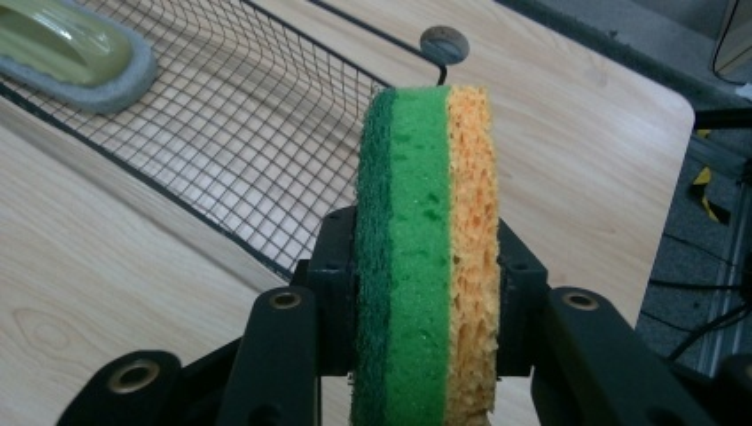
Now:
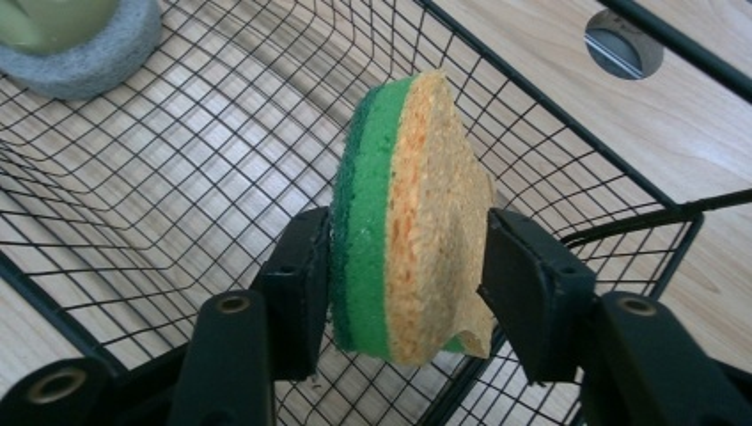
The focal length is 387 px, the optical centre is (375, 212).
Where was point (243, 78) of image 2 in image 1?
[210, 90]
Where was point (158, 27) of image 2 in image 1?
[156, 67]
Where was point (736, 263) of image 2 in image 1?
[521, 159]
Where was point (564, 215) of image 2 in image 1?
hidden
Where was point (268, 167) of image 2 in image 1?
[231, 137]
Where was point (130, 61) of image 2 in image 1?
[142, 87]
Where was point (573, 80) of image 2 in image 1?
[414, 69]
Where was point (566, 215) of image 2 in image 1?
hidden
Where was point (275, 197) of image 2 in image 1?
[237, 153]
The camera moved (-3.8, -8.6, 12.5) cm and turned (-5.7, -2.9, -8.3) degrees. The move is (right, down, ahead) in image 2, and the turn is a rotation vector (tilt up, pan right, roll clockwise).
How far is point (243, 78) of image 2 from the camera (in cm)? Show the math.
Match in image 1: (210, 90)
Lens distortion: small
With the camera's turn undone = (210, 90) rotated by (5.7, 2.9, 8.3) degrees = (249, 27)
Shift in y = 27 - 78 = -51 px
Pixels from centre = 27 - 212 = -185 px
Depth = (focal length · move down - pixels from centre · move ahead) / shift = (387 · (-8.6) - (-185) · 12.5) / (-51) = (-3328.2 - (-2312.5)) / (-51) = -1015.7 / (-51) = 19.9 cm
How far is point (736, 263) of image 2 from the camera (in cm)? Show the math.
Match in image 1: (521, 159)
Lens distortion: small
With the camera's turn undone = (521, 159) rotated by (5.7, 2.9, 8.3) degrees = (556, 142)
Shift in x = 556 - 736 = -180 px
Pixels from centre = 556 - 375 = 181 px
Depth = (focal length · move right - pixels from centre · move ahead) / shift = (387 · (-3.8) - 181 · 12.5) / (-180) = (-1470.6 - 2262.5) / (-180) = -3733.1 / (-180) = 20.7 cm
